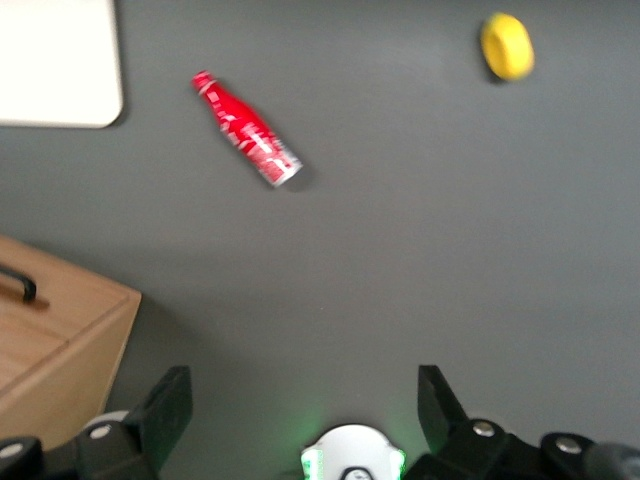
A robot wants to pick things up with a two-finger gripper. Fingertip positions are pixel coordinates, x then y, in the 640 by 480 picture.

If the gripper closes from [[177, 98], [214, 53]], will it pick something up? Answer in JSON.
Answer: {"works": false, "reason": "off_balance"}

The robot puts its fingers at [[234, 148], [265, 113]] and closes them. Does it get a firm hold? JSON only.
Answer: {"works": true}

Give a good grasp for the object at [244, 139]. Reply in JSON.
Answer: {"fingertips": [[228, 144], [263, 109]]}

